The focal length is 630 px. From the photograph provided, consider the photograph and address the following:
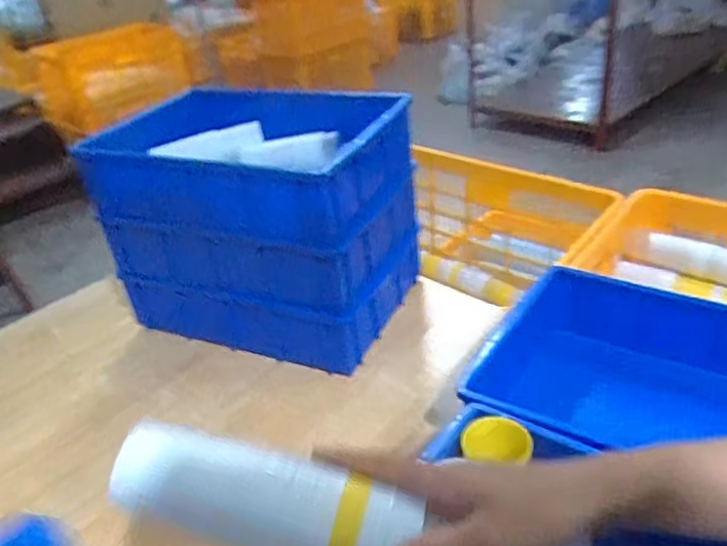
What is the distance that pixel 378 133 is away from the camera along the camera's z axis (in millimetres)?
779

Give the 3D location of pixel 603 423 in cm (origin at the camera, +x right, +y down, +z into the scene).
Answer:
(28.6, 17.9, 75.7)

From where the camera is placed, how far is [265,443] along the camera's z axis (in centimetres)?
77.7

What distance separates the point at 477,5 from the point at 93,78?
1.504 metres

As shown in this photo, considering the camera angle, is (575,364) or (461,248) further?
(461,248)

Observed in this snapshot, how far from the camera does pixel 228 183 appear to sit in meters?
0.739

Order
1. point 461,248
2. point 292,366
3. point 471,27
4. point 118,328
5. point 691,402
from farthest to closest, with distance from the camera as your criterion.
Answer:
point 471,27, point 461,248, point 118,328, point 292,366, point 691,402

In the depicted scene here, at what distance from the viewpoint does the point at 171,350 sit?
87.2 cm

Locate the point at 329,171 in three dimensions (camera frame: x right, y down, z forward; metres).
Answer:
(-0.039, -0.114, 0.717)

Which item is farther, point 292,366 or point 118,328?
point 118,328

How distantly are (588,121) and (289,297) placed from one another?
221.1 cm

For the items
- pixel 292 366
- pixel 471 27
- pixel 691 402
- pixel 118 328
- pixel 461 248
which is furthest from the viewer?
pixel 471 27

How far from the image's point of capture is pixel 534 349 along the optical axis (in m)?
0.776

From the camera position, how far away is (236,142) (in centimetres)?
88.2

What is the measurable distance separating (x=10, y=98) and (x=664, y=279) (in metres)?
2.483

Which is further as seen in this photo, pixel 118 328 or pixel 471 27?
pixel 471 27

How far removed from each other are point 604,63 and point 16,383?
2431 millimetres

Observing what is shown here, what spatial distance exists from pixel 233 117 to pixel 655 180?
2275 mm

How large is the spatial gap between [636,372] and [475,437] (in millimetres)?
270

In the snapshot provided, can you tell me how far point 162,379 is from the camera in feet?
2.754

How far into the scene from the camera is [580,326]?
772 mm

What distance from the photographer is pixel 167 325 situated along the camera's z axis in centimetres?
93.7

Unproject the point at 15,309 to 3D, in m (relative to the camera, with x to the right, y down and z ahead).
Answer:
(-1.206, 0.127, 2.203)
